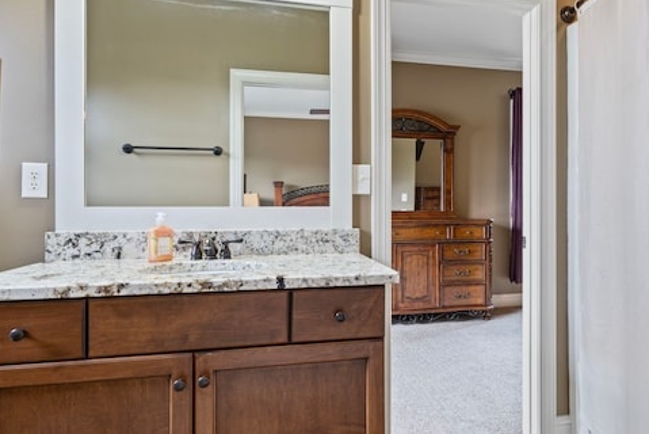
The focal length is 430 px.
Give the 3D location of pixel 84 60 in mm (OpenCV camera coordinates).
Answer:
(-823, -540, 1556)

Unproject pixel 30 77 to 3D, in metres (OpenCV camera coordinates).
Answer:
(-0.99, -0.47, 1.53)

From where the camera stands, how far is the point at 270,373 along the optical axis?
1127 millimetres

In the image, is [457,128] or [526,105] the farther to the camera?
[457,128]

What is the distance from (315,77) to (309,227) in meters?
0.58

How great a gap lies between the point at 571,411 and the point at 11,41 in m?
2.58

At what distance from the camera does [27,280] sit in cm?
112

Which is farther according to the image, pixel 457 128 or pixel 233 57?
pixel 457 128

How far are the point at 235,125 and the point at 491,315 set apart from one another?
3.20 m

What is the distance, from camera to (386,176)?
1710 mm

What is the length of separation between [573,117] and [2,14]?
2169 millimetres

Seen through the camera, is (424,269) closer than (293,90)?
No

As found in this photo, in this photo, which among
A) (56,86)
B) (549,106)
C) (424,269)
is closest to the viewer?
(56,86)

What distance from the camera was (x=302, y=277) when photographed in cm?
114

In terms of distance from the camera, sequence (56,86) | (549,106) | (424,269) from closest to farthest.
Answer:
(56,86), (549,106), (424,269)

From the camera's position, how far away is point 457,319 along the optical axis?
12.5ft

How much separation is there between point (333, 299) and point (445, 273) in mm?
2780

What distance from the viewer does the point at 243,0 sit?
1656 millimetres

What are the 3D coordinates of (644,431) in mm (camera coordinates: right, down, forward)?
(1071, 720, 1379)

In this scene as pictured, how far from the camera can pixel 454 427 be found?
78.8 inches

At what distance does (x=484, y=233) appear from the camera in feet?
12.4

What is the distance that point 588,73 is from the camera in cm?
168

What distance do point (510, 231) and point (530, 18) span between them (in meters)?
2.85
